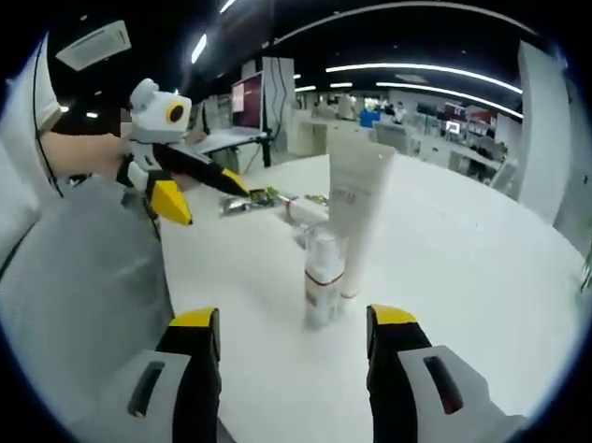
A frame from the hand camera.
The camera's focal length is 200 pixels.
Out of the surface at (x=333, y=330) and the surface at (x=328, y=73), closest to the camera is the surface at (x=333, y=330).
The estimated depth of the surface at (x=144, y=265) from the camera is 282 mm.
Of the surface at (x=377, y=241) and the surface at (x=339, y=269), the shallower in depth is the surface at (x=339, y=269).
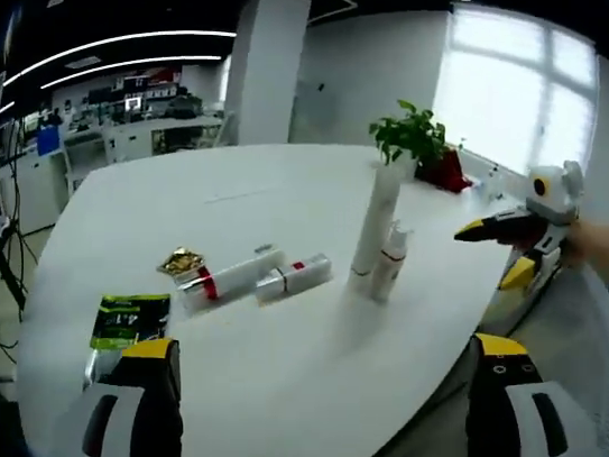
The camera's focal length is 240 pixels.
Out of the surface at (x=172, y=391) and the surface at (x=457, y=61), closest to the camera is the surface at (x=172, y=391).
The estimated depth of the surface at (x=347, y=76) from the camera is 2760 mm.
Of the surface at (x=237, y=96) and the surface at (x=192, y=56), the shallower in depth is the surface at (x=237, y=96).
